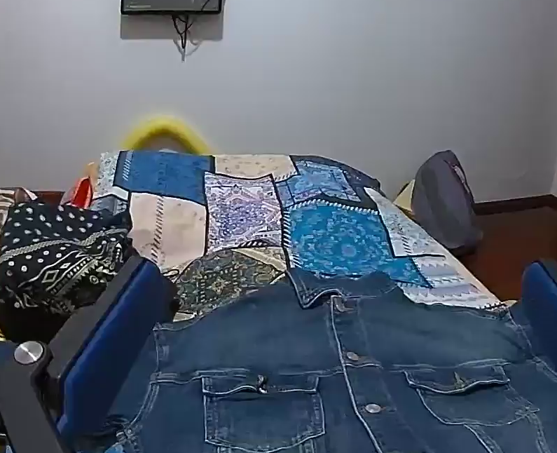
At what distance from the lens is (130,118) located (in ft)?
5.37

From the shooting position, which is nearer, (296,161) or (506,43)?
(296,161)

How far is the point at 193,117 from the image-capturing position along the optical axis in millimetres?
1679

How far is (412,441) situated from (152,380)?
0.959 ft

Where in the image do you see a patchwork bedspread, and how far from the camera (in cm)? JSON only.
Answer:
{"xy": [272, 207], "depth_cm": 95.1}

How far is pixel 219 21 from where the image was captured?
152.7 cm

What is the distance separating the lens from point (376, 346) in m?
0.54

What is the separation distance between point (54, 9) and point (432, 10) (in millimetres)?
1611

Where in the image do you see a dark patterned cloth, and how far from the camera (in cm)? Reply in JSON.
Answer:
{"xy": [62, 263], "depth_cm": 50.9}

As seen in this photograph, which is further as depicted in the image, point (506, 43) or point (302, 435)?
point (506, 43)

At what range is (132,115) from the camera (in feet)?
5.36

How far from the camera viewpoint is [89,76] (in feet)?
5.03

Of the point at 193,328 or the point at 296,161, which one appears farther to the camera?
the point at 296,161

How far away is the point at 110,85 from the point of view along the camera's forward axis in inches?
61.62

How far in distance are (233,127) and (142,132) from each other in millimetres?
378

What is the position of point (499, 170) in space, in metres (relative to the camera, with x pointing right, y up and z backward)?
(1.163, 0.264, -2.058)

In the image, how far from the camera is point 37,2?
1.36 meters

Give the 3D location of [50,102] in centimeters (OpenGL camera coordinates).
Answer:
(-95.4, 45.3, -154.5)

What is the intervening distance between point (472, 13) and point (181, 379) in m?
1.92

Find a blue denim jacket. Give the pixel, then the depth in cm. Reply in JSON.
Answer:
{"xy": [342, 417], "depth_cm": 40.5}
